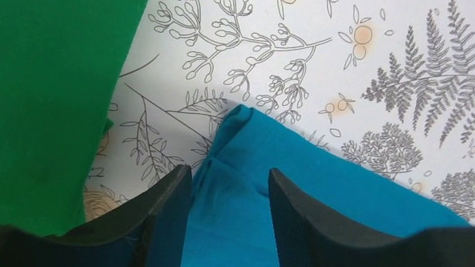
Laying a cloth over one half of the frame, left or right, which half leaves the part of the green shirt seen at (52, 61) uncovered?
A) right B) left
A) right
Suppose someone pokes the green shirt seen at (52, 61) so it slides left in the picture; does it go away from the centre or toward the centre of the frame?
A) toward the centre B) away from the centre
B) away from the centre
